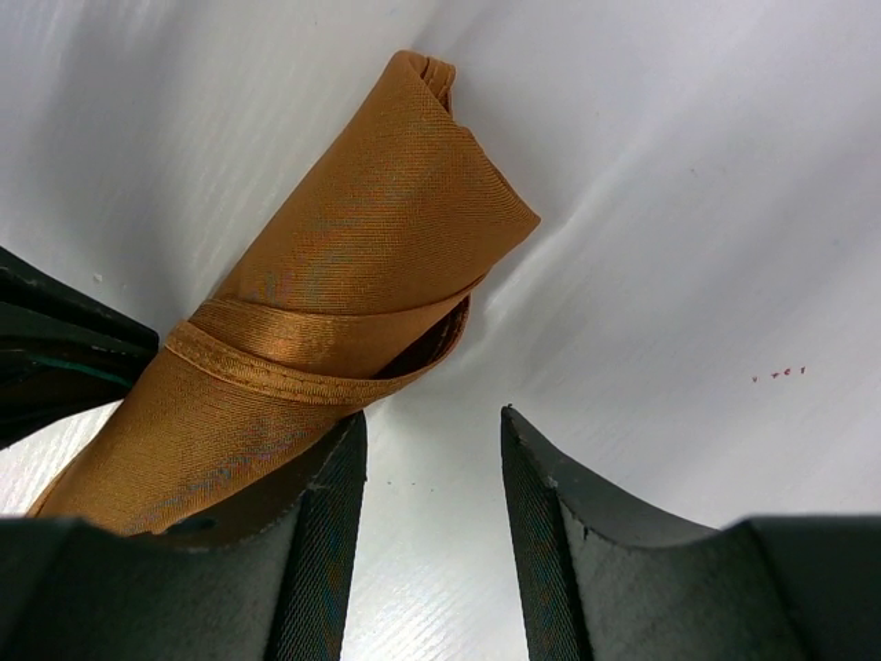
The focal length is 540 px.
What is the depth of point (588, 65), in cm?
13.3
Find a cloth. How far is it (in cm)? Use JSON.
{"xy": [340, 306], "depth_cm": 12.5}
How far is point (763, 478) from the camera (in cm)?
16.3
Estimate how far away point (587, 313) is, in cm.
15.3
